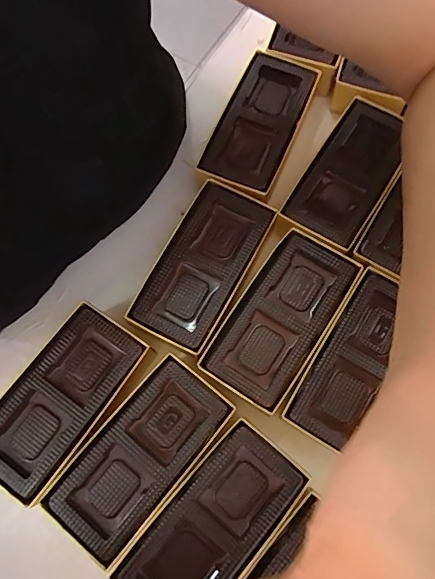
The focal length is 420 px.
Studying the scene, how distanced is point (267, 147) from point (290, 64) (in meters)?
0.069

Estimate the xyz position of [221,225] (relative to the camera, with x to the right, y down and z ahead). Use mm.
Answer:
(3, -45, 293)

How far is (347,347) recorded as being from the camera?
0.263 m

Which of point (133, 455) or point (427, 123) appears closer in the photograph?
point (427, 123)

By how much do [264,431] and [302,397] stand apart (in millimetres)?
32

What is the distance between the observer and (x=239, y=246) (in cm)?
28.7

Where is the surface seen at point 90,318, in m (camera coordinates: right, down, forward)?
(-0.082, 0.019, 0.273)

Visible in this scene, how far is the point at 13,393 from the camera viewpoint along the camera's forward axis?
266 millimetres

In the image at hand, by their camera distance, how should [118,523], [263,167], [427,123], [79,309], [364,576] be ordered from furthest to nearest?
[263,167]
[79,309]
[118,523]
[427,123]
[364,576]

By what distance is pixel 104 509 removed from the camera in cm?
24.3

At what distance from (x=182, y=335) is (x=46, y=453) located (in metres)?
0.108

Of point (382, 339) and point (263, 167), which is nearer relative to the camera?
point (382, 339)

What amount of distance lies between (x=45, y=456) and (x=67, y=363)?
2.23 inches

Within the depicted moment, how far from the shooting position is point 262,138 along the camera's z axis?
0.310m

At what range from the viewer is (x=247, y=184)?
29.4cm

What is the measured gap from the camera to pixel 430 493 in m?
0.125

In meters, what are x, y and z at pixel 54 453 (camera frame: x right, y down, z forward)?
(-0.099, 0.100, 0.255)

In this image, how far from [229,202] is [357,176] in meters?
0.093

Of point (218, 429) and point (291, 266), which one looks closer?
point (218, 429)

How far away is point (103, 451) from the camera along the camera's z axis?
251mm

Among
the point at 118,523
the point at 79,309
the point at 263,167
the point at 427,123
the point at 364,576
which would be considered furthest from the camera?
the point at 263,167

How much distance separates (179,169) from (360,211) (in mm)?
146

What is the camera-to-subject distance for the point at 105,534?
0.237 metres
